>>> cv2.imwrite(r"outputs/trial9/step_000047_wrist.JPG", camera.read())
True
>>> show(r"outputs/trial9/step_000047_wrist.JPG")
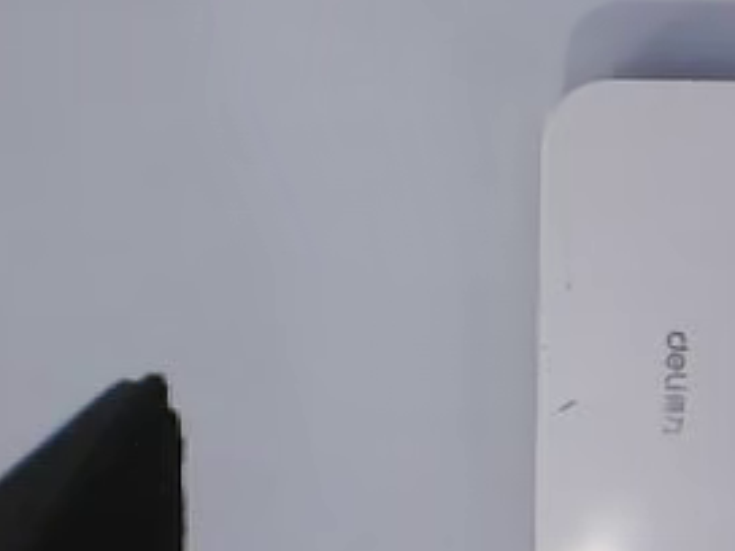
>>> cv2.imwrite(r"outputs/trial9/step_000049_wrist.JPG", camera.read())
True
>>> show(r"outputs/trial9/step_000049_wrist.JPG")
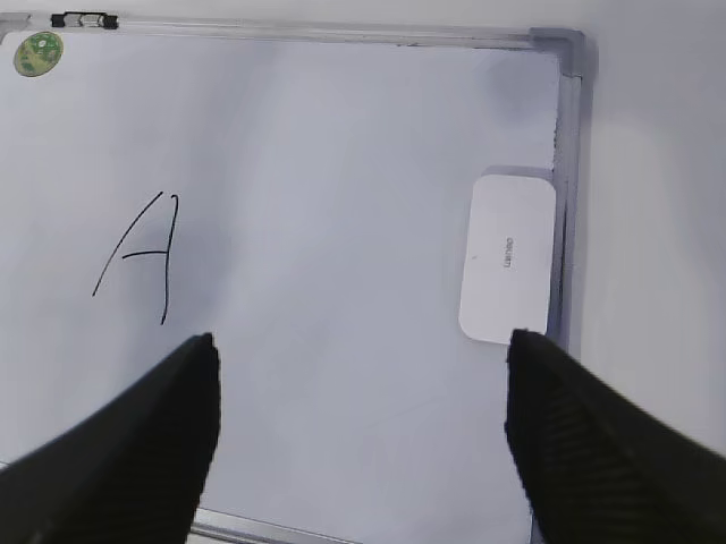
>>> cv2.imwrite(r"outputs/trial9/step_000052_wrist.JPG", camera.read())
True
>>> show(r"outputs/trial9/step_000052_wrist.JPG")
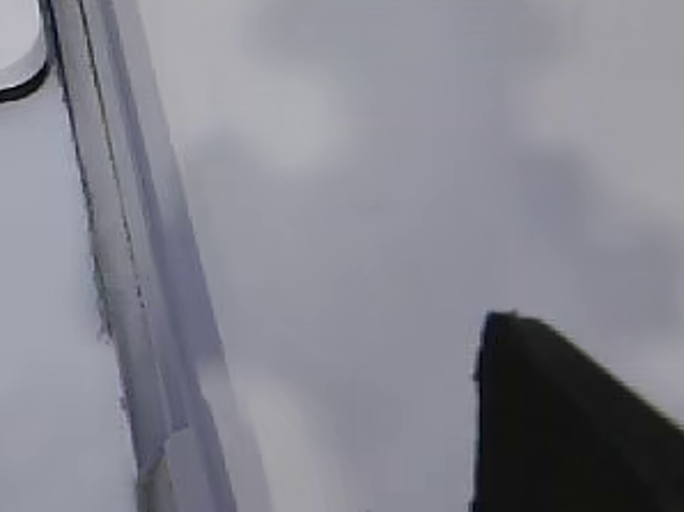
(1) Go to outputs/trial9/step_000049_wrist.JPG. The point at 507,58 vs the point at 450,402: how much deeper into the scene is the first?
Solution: Close to 0.083 meters.
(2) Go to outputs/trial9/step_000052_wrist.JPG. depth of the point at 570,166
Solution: Somewhere near 0.351 meters.
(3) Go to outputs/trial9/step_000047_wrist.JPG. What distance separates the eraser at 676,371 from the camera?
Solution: Its depth is about 0.302 meters.
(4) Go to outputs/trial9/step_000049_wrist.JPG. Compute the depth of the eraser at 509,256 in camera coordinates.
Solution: I'd say 0.427 meters.
